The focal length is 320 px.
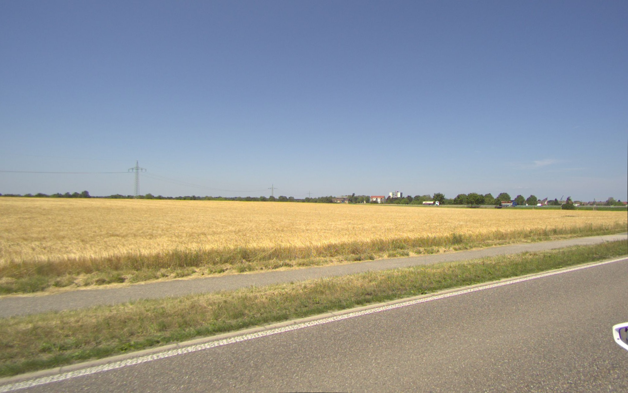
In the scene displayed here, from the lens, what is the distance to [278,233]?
14205mm

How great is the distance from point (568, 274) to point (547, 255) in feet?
7.61

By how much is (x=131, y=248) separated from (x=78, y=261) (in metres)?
1.32

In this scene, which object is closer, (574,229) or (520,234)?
(520,234)

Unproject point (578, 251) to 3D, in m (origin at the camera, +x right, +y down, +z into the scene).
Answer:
(7.80, 1.51, 9.59)

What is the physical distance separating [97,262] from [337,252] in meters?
8.08

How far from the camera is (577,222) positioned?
24874 millimetres

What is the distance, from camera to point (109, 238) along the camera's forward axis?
11.6m

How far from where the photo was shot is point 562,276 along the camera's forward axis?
6.57m

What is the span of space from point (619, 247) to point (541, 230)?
12.1m

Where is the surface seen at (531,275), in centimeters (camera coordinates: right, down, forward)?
(448, 152, 669)

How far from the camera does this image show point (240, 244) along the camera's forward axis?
36.4 feet

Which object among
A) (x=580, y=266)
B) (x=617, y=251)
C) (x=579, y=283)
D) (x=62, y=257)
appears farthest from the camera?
(x=617, y=251)

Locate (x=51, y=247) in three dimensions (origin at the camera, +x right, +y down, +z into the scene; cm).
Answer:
(-799, 140, 972)

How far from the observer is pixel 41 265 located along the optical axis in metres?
8.39

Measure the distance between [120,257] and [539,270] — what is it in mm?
10968

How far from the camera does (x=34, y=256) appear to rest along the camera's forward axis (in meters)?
8.35

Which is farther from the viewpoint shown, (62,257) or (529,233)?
(529,233)

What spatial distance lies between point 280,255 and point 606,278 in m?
9.01

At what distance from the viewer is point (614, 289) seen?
18.2 feet

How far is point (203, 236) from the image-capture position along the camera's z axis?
12.6 meters

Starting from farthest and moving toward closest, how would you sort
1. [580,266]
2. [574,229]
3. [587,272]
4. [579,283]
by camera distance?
[574,229], [580,266], [587,272], [579,283]

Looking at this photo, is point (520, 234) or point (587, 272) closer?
point (587, 272)
